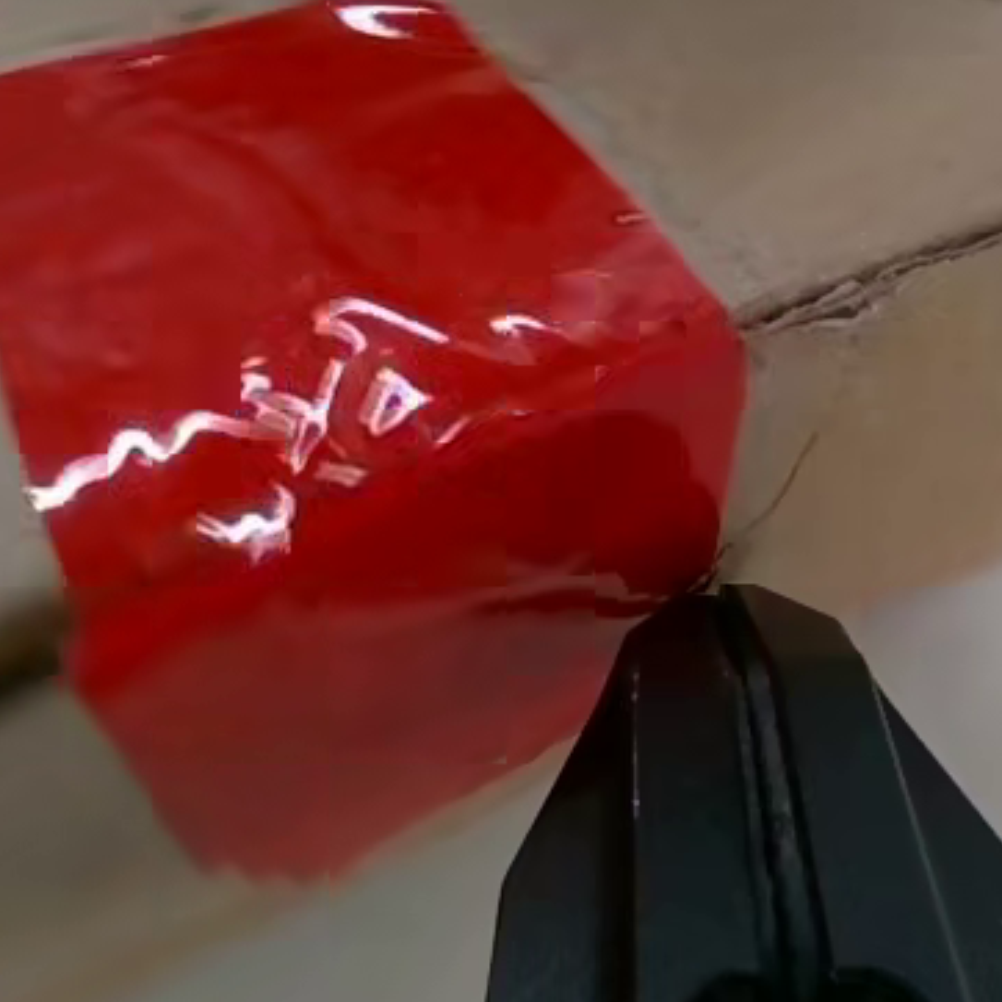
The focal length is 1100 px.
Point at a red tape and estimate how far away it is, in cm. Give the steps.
Location: (372, 391)
Edge pixels: (36, 507), (727, 323)
Apparent size = sqrt((727 - 36)**2 + (507 - 323)**2) = 715 px
Real size ~ 4.6 cm
Depth = focal length * real size / apparent size = 1100 * 4.6 / 715 = 7.1 cm
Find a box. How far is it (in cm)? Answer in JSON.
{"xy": [956, 222], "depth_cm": 8.3}
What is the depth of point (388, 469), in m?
0.067
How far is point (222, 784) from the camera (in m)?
0.078
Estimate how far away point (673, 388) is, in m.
0.076
